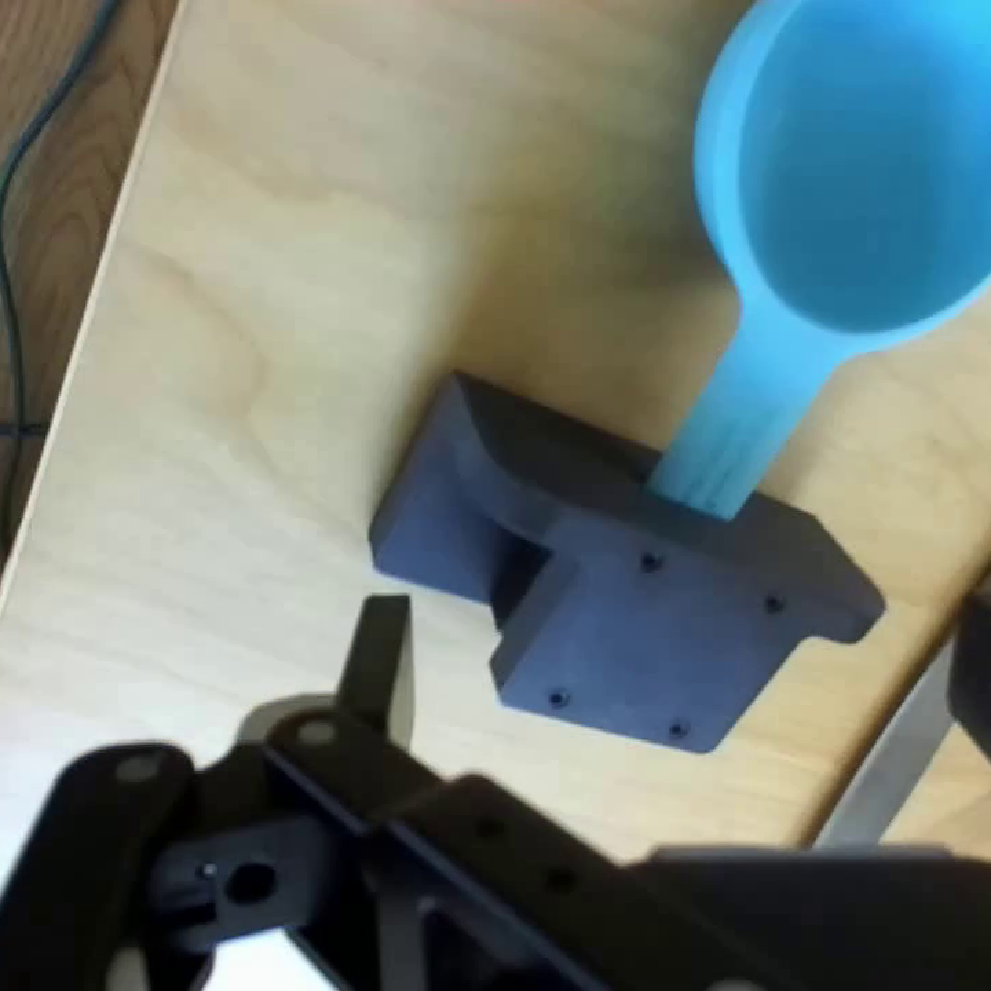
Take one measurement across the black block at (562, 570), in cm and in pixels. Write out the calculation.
Physical span ~ 8.6 cm
Edge pixels: (384, 498), (783, 661)
Apparent span = sqrt((783 - 384)**2 + (661 - 498)**2) = 431 px
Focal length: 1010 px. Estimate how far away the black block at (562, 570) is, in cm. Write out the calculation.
Depth = focal length * physical span / apparent span = 1010 * 8.6 / 431 = 20.2 cm
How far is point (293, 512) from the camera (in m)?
0.209
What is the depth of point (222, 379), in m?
0.194
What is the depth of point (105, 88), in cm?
84.2
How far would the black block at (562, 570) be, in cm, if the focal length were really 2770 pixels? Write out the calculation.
Depth = focal length * physical span / apparent span = 2770 * 8.6 / 431 = 55.3 cm
